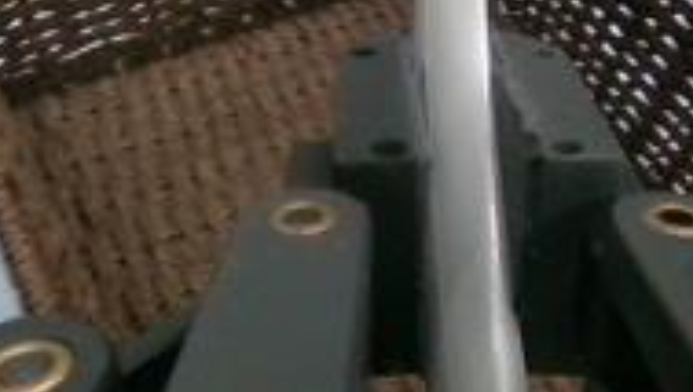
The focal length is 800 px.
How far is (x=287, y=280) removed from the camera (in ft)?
0.237

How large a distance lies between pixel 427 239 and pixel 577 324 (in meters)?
0.020

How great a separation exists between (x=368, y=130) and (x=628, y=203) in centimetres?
3.1

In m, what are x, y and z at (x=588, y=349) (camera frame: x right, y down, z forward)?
(0.027, 0.017, 0.088)

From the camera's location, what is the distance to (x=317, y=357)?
0.063 meters

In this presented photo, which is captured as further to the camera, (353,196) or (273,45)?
(273,45)

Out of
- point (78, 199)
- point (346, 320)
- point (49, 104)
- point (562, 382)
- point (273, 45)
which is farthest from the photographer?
point (273, 45)

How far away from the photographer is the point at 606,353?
0.083m

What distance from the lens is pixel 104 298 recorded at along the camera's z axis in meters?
0.316

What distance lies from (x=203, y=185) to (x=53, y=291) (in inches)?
5.75

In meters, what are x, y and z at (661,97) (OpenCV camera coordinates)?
(0.139, -0.044, 0.341)

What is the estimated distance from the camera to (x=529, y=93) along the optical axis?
10.0 centimetres

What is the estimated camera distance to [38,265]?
8.12 inches

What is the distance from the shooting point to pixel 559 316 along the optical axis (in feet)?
0.301

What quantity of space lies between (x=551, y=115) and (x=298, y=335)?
1.81 inches

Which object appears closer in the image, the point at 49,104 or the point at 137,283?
the point at 137,283

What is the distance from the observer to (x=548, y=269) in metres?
0.090

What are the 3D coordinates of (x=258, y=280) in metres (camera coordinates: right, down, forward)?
(-0.008, 0.008, 0.072)

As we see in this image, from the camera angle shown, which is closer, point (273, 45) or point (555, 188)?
point (555, 188)

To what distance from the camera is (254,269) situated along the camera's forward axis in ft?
0.242

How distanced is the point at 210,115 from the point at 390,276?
0.295m

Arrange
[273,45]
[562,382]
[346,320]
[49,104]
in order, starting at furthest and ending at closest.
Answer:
[273,45] → [49,104] → [562,382] → [346,320]

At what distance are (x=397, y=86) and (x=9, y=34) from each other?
302mm
